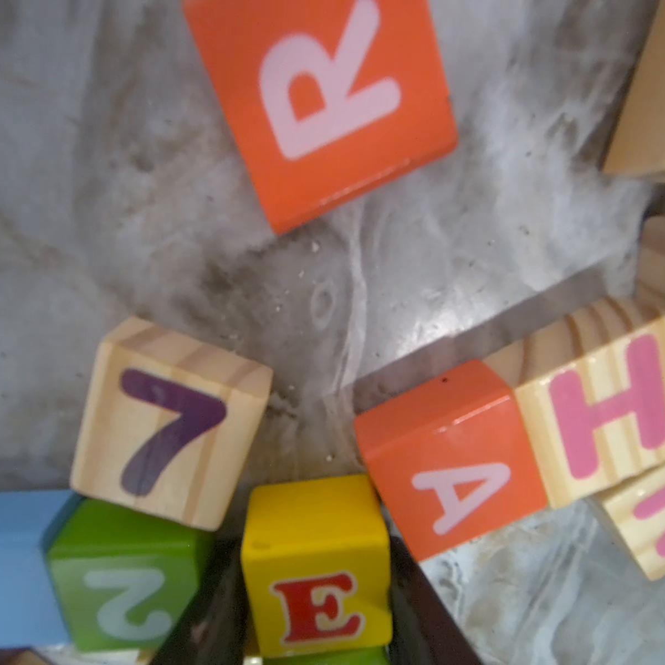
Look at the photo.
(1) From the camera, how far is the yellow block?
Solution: 7.3 centimeters
